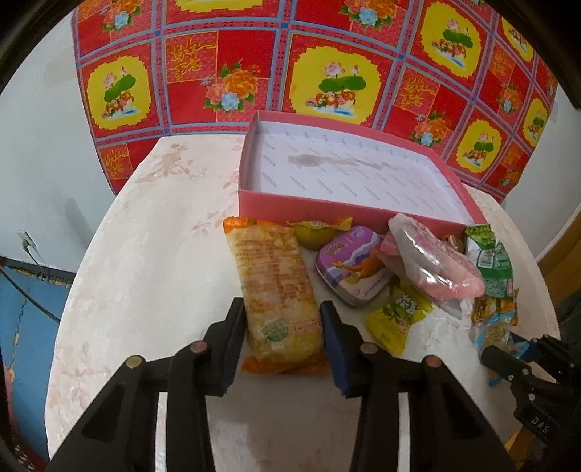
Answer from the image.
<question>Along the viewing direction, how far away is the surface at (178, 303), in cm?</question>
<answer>I'd say 12.4 centimetres.</answer>
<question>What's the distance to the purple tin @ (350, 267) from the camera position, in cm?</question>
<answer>About 13.5 centimetres.</answer>
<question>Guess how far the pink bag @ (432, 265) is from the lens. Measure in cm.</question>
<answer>It's roughly 9.5 centimetres from the lens.</answer>
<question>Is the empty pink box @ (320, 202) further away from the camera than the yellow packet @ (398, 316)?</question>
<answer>Yes</answer>
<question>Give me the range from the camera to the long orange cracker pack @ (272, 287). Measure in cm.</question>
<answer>Close to 11.5 centimetres.</answer>
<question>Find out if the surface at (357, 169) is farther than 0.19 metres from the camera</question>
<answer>Yes</answer>
